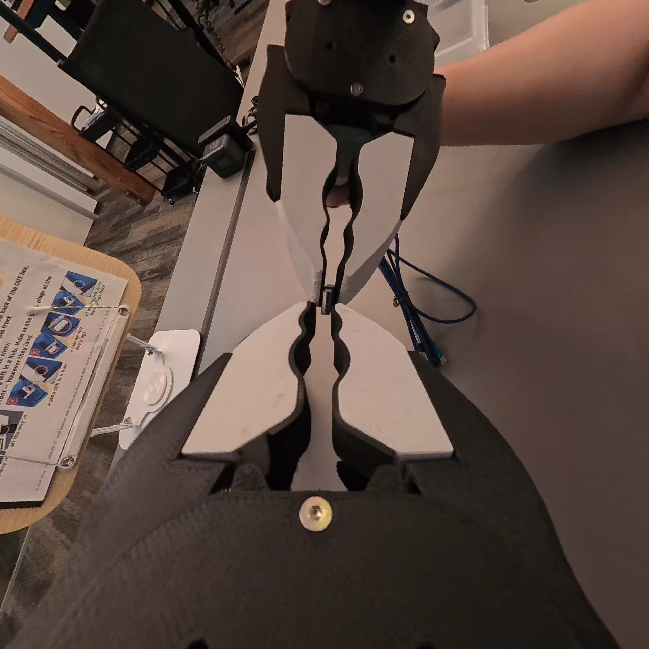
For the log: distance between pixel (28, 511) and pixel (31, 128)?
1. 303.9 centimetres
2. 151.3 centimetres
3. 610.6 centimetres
1
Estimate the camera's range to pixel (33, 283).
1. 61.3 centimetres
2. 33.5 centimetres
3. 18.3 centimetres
2
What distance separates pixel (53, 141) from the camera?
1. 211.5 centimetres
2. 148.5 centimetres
1
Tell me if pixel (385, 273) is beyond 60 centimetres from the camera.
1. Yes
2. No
2
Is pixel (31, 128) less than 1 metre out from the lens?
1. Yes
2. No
2
